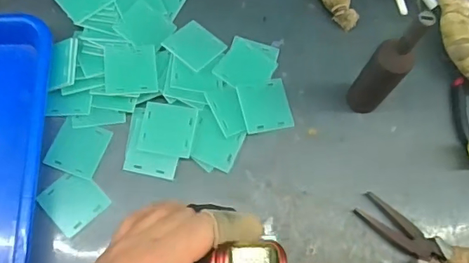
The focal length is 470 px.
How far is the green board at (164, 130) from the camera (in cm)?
41.5
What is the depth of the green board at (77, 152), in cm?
41.2
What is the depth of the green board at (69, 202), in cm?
39.7
